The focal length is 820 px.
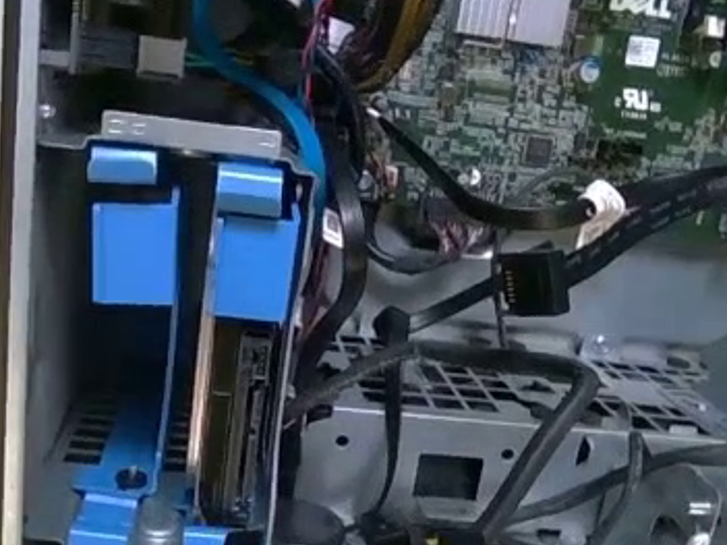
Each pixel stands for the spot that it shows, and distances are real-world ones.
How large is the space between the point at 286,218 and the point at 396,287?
6.46 inches

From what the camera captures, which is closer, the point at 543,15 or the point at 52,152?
the point at 52,152

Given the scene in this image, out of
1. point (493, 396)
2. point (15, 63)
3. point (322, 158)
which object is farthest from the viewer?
point (493, 396)

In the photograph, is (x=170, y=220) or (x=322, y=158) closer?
(x=170, y=220)

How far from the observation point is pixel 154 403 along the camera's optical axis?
1.025 ft

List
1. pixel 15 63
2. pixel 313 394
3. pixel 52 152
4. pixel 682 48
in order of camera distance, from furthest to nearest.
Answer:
pixel 682 48 → pixel 313 394 → pixel 52 152 → pixel 15 63

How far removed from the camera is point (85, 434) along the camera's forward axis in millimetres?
282

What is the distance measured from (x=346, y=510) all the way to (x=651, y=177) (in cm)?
19.3

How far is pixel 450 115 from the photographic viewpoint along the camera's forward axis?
0.34 m

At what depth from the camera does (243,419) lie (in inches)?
8.72

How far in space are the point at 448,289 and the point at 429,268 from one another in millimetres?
23

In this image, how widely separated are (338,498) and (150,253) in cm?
12.9

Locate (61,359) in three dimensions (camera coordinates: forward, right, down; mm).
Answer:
(260, -99, 29)

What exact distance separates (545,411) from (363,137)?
126 millimetres

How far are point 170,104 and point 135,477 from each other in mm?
117

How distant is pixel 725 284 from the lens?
39.7 centimetres

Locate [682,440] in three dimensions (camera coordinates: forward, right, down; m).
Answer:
(0.303, 0.114, 0.061)

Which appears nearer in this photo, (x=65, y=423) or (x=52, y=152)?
(x=52, y=152)

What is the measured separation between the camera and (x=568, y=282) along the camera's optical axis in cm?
18.0

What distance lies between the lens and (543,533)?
0.992ft

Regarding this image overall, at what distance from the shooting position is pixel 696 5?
34.3 cm

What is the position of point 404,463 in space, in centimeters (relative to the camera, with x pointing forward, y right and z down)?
(29.2, 1.4, 6.8)

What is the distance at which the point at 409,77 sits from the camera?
0.34 m
